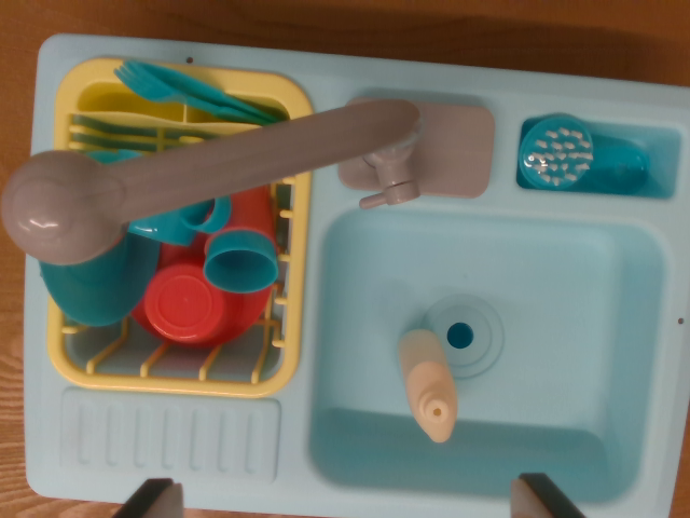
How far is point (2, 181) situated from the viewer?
1.511 ft

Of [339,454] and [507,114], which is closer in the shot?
[507,114]

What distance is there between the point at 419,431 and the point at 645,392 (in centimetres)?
14.4

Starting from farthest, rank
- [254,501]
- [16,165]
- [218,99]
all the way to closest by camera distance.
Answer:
[16,165], [254,501], [218,99]

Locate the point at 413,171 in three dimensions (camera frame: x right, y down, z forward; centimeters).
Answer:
(3.3, -4.8, 33.5)

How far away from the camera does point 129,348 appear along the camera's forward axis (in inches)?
16.56

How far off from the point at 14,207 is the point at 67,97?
0.709 ft

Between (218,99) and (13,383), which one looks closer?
(218,99)

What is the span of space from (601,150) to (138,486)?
0.346 metres

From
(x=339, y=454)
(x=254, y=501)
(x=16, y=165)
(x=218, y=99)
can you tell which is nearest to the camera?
(x=218, y=99)

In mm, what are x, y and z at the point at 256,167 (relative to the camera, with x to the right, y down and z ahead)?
(-29, -31, 208)

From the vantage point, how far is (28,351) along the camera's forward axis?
384 mm

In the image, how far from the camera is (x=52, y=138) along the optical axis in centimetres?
38.1

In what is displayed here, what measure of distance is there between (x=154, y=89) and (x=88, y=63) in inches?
2.15

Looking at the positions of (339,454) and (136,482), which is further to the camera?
(339,454)

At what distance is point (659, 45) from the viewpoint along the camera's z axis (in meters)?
0.464

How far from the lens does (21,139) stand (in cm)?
45.9

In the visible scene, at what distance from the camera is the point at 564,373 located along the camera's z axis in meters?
0.455

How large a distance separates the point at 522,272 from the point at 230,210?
20.6 centimetres

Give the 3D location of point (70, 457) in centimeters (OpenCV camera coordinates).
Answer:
(-16.2, 11.1, 38.6)

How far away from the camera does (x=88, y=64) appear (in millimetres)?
372

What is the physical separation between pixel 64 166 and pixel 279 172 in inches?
2.51

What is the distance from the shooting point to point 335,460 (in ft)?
1.375
